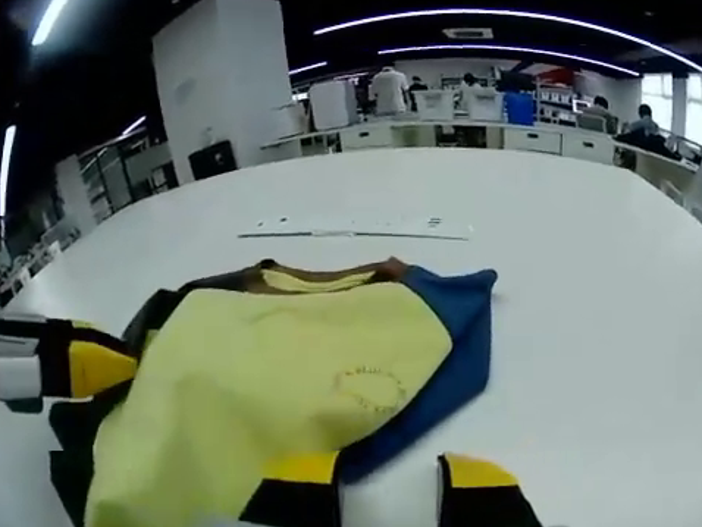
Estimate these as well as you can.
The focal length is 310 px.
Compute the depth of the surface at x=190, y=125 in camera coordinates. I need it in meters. Its depth is about 2.596 m.
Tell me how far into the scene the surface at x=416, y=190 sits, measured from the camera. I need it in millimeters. About 437 mm.
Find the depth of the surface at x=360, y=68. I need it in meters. Close to 5.101 m.
